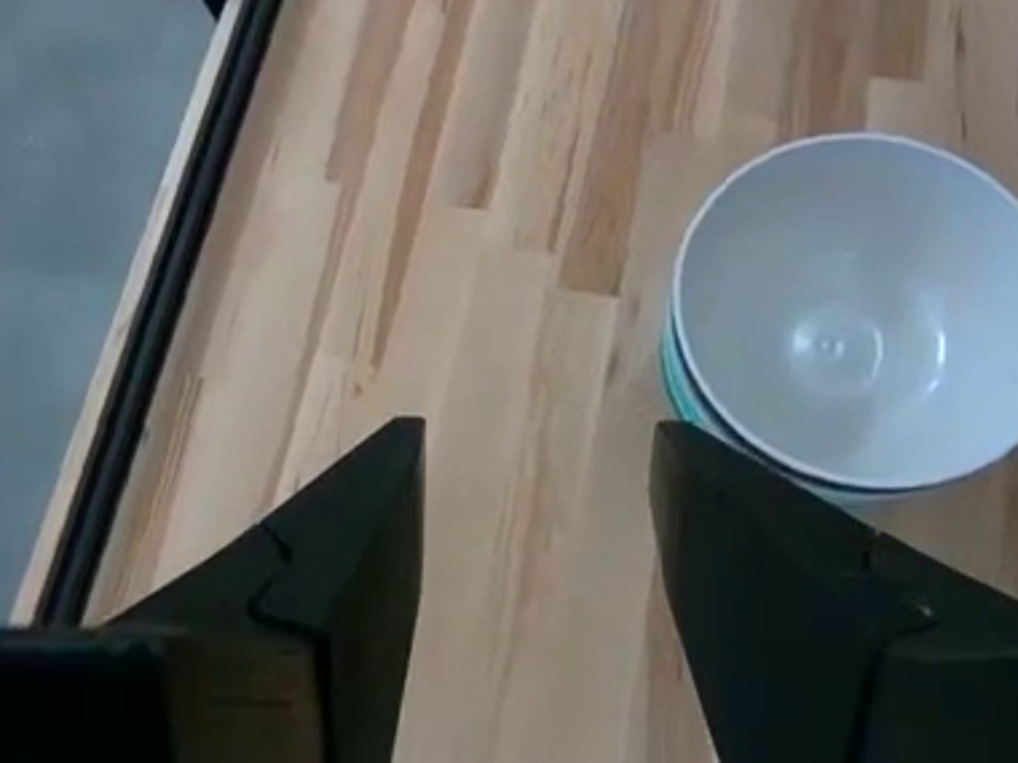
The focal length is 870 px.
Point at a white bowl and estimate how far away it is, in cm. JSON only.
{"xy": [871, 293], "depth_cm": 38.4}
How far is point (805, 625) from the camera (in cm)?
6.9
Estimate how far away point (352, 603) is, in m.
0.064
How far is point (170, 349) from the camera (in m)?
0.556
